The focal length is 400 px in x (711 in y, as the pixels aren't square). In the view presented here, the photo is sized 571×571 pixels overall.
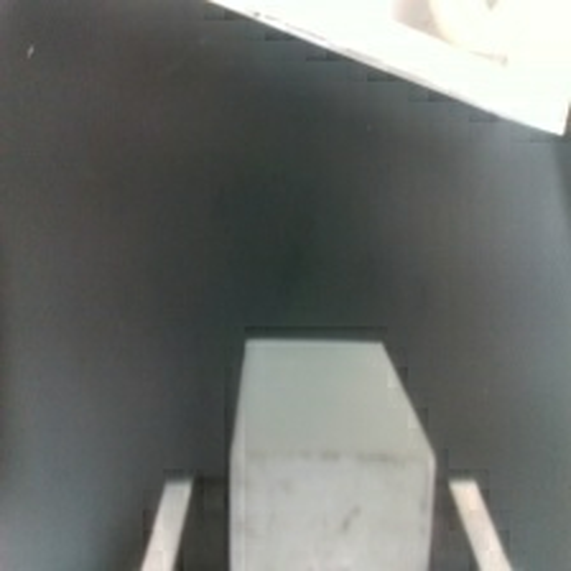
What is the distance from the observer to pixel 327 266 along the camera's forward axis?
0.155 metres

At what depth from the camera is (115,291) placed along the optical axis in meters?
0.148

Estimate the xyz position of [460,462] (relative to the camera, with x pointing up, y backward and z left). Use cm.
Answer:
(-4.4, -17.6, -7.4)

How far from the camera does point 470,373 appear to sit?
0.169m

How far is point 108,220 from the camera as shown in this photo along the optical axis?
144 mm

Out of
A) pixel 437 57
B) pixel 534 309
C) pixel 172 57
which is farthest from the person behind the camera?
pixel 534 309

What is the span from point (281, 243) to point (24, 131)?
90mm

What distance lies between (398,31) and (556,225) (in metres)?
0.096

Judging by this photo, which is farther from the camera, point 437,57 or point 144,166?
point 144,166

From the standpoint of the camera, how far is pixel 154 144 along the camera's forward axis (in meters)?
0.141

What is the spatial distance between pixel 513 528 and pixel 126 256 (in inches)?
7.06

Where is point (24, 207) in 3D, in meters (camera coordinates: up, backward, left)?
(0.014, -0.140, 0.092)

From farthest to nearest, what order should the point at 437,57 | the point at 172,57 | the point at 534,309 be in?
1. the point at 534,309
2. the point at 172,57
3. the point at 437,57

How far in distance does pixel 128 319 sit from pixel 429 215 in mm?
116

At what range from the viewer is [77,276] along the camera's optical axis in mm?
146

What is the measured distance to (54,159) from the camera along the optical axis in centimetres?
13.8

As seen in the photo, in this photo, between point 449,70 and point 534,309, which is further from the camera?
point 534,309

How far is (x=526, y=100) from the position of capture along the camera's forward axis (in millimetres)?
117

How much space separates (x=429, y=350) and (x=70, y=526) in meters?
0.151

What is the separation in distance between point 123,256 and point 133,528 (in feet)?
0.214

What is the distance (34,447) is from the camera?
155 millimetres

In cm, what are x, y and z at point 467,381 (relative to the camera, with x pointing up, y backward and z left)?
(-2.4, -17.0, -7.5)
